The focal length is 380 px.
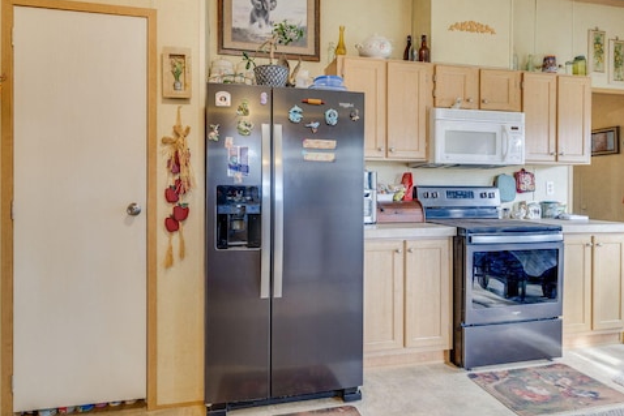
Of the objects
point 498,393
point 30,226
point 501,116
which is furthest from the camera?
point 501,116

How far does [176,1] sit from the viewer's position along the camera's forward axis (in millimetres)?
2116

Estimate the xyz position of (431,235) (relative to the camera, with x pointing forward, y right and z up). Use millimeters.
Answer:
(2739, 839, -189)

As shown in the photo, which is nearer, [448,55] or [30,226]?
[30,226]

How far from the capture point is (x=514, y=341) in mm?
2805

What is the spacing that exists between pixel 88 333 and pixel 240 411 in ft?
3.12

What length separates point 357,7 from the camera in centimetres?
318

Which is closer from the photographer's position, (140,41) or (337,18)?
(140,41)

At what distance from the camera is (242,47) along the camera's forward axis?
9.55ft

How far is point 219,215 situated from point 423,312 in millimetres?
1612

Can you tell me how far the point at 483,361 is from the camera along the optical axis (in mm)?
2755

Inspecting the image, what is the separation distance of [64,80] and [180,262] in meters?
1.17

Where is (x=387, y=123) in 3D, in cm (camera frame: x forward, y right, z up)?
(294, 57, 66)

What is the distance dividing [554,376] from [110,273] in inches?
114

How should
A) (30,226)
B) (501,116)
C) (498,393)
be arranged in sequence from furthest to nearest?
(501,116)
(498,393)
(30,226)

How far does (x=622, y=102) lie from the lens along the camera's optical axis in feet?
14.0

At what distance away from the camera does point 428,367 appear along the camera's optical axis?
2.78 metres

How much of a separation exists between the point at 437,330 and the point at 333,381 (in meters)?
0.93

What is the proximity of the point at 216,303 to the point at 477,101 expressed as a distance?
256 centimetres

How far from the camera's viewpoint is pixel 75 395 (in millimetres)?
2065

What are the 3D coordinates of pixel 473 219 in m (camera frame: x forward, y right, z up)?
(3.24, 1.34, -0.09)

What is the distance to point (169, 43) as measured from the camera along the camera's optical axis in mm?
2117

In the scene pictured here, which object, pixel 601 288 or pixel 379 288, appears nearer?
pixel 379 288
